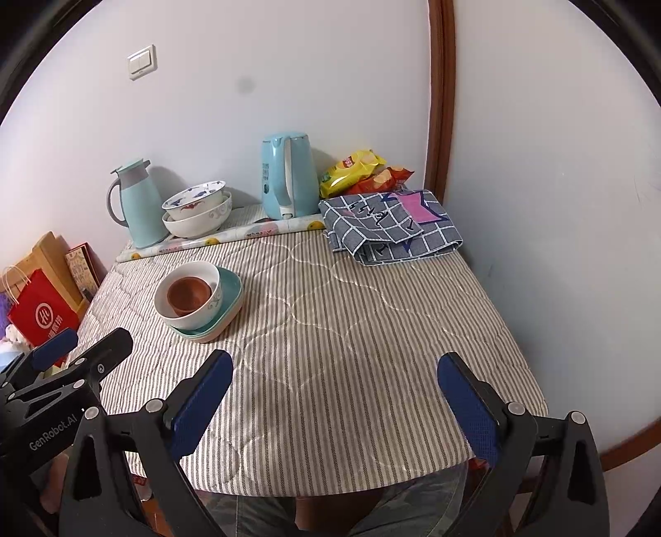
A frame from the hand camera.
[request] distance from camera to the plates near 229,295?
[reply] Approximately 373 mm
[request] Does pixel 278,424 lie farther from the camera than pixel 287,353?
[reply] No
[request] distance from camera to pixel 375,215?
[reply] Approximately 521 mm
